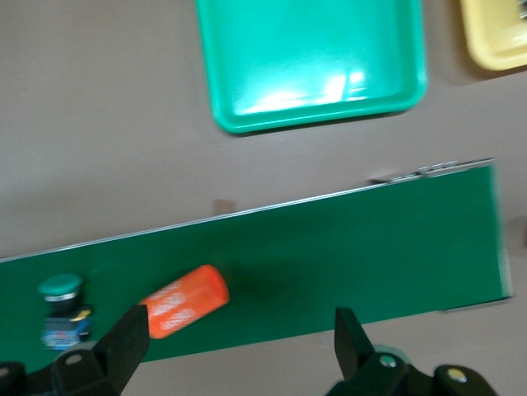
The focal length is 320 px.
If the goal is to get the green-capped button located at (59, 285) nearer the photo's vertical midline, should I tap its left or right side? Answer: left
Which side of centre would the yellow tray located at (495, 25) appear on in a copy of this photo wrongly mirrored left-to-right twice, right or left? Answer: right
